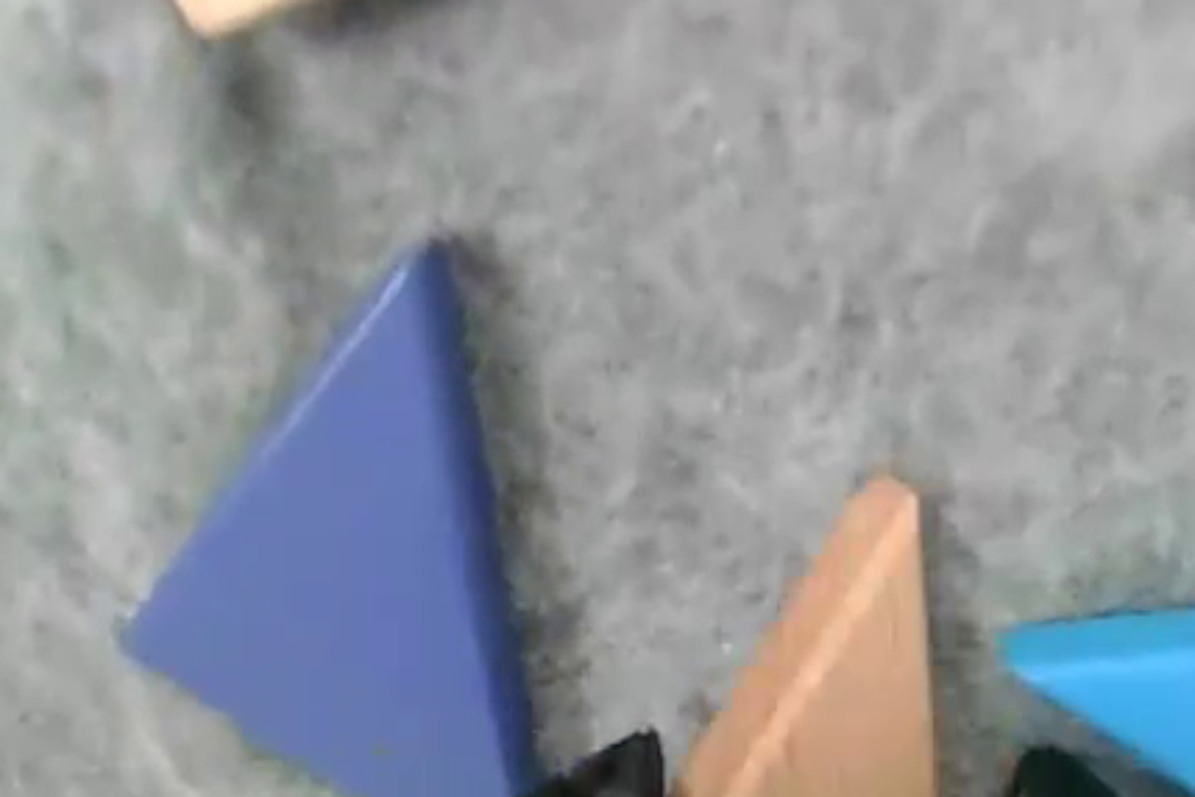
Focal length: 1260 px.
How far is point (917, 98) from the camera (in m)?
0.090
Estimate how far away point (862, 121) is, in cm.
9.2
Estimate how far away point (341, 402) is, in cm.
9.9
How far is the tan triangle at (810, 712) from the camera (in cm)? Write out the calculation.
True size ≈ 2.0 cm
Endpoints: (715, 719), (935, 703)
Size in pixels = sqrt((935 - 715)^2 + (719 - 703)^2) = 221 px
Distance from the camera = focal length * true size / size in pixels = 1260 * 2.0 / 221 = 11.4 cm
